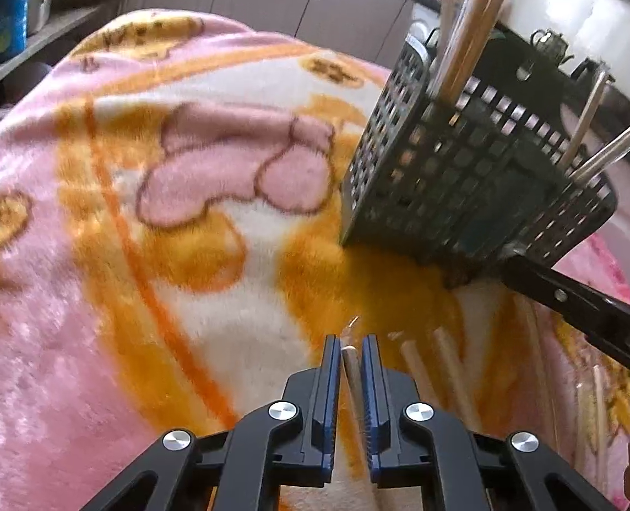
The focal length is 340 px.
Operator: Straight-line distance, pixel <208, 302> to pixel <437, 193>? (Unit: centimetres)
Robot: About 13.7 cm.
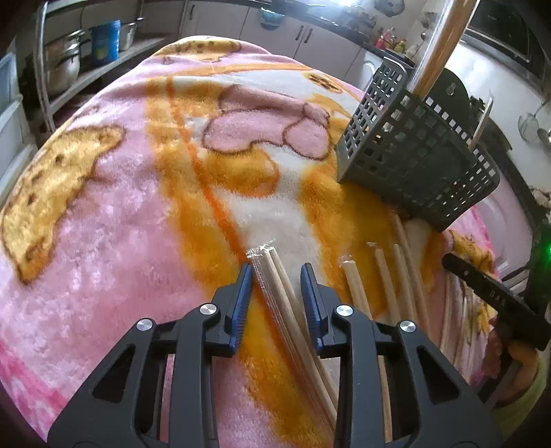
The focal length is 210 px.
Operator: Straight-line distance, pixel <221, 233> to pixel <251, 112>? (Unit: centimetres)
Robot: About 14.9 cm.
